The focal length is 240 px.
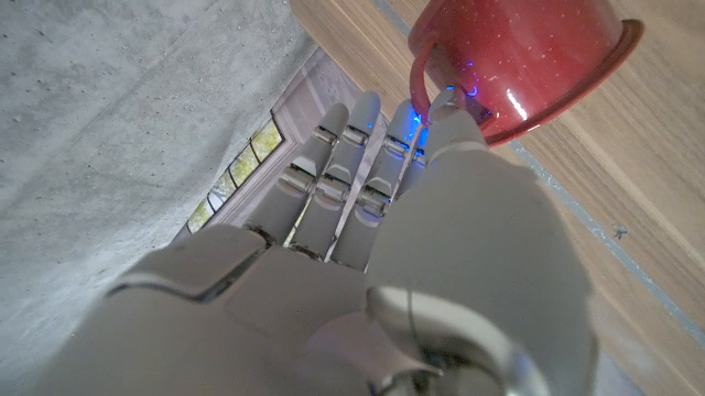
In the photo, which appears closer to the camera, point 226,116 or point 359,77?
point 359,77

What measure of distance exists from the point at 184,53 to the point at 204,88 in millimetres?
91

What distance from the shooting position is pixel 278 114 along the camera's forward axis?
0.586 m

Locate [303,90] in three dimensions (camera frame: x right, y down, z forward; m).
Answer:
(-0.126, -0.255, 0.581)

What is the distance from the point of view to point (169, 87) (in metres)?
0.453

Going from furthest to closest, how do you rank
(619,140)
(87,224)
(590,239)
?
1. (87,224)
2. (590,239)
3. (619,140)

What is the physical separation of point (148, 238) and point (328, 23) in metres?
0.743

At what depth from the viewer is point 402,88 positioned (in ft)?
1.430

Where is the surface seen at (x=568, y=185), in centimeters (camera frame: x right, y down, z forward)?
(27.1, -2.5, 31.2)

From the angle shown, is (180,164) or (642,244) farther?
(180,164)

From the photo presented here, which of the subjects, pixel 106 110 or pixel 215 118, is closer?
pixel 106 110

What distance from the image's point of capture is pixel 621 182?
0.255 meters

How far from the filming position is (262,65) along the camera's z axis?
600 mm

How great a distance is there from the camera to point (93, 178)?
0.460m

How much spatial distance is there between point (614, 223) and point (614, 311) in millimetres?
255

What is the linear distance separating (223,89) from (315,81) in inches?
8.28

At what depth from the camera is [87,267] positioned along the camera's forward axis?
601 mm

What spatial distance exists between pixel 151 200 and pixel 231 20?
1.483ft

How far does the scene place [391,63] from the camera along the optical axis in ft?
1.329

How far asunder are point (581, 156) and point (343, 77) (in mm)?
473

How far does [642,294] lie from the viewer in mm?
352

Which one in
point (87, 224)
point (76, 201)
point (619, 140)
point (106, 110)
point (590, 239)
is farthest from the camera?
point (87, 224)

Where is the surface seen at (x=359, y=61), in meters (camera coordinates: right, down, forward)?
(0.006, -0.264, 0.479)
